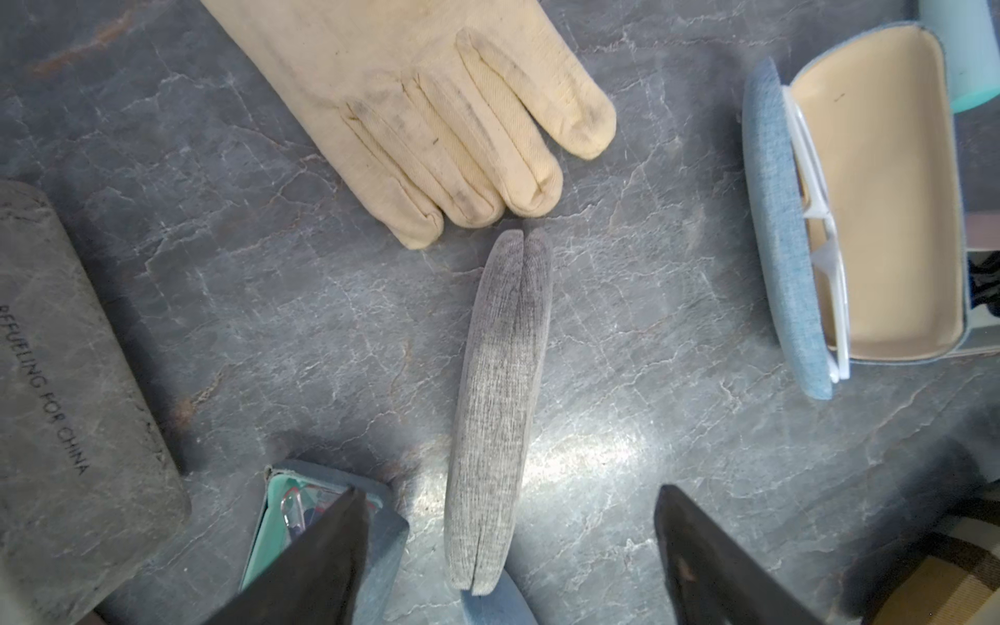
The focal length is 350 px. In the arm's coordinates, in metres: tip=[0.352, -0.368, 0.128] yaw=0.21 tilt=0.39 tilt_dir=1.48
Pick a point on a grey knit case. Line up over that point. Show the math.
Grey knit case: at (508, 328)
Where the gripper would land: (488, 427)
Gap right in the picture ≈ 0.008 m
Gap up in the picture ≈ 0.038 m
Picture right, in the arm's axes = (cos(yaw), sin(yaw)) = (cos(0.21), sin(0.21)) = (0.978, 0.208)
Picture up, in the arm's axes = (-sin(yaw), cos(yaw)) = (-0.208, 0.978)
Move = gap right · picture right + gap up · picture up = 0.008 · (0.978, 0.208) + 0.038 · (-0.208, 0.978) = (0.000, 0.039) m
Target = tip + move = (0.352, -0.368) + (0.000, 0.039) = (0.352, -0.329) m
Length of the move = √(0.000² + 0.039²) = 0.039 m
Lined up before the move (within 0.02 m)? 0.039 ≥ 0.02, so no
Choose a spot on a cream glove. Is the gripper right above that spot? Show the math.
Cream glove: at (408, 83)
Where the gripper would land: (488, 427)
Gap right in the picture ≈ -0.034 m
Gap up in the picture ≈ 0.145 m
Picture right, in the arm's axes = (cos(yaw), sin(yaw)) = (cos(0.21), sin(0.21)) = (0.978, 0.208)
Picture up, in the arm's axes = (-sin(yaw), cos(yaw)) = (-0.208, 0.978)
Move = gap right · picture right + gap up · picture up = -0.034 · (0.978, 0.208) + 0.145 · (-0.208, 0.978) = (-0.063, 0.135) m
Target = tip + move = (0.352, -0.368) + (-0.063, 0.135) = (0.289, -0.233) m
Length of the move = √((-0.063)² + 0.135²) = 0.149 m
Lined up (within 0.02 m)? 0.149 ≥ 0.02, so no
